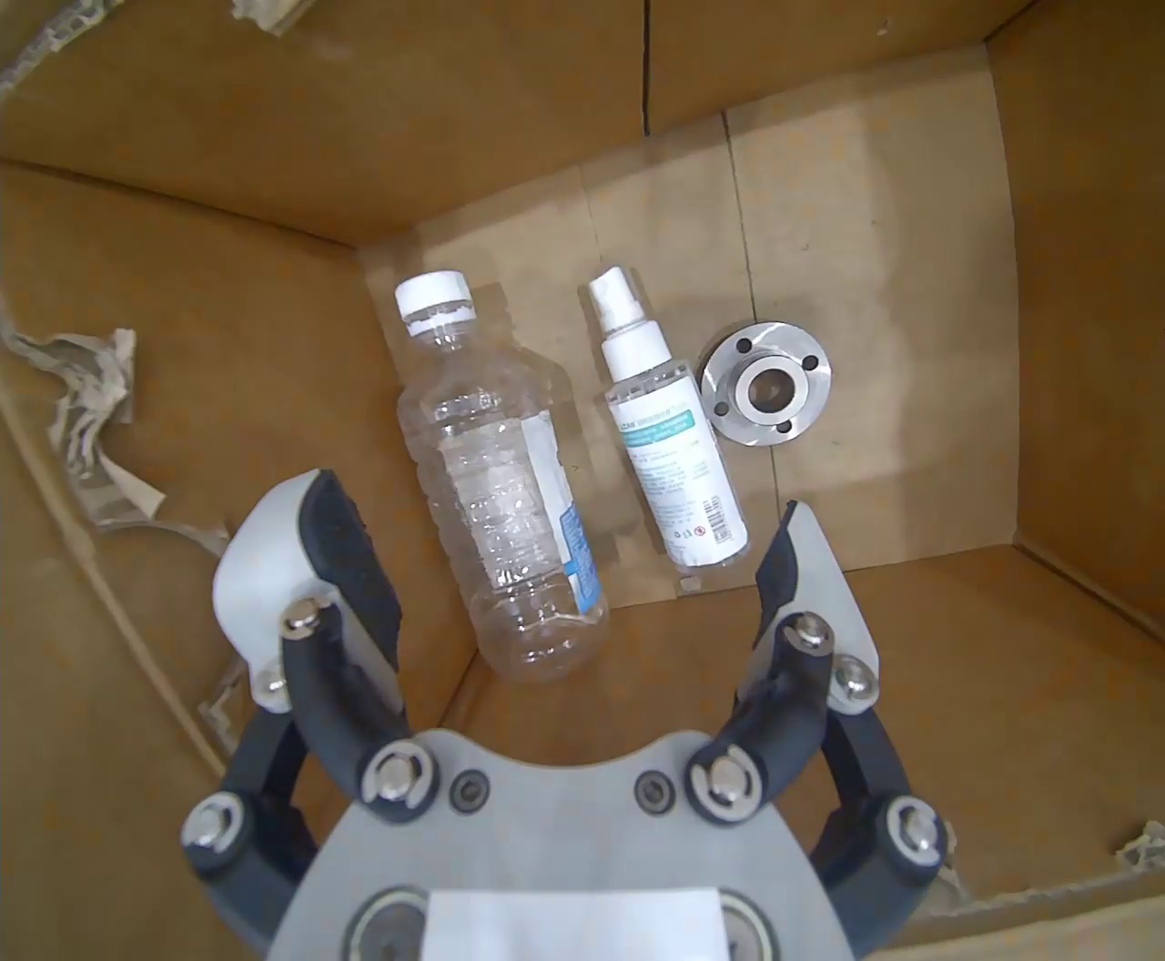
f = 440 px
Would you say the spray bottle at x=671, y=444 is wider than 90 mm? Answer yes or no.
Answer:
No.
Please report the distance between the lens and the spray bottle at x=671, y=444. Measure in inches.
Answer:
Approximately 7.2 in.
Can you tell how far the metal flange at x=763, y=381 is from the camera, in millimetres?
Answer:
Approximately 198 mm.
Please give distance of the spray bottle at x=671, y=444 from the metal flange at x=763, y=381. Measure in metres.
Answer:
Approximately 0.057 m.
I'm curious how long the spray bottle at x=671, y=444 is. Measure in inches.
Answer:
Approximately 5.3 in.
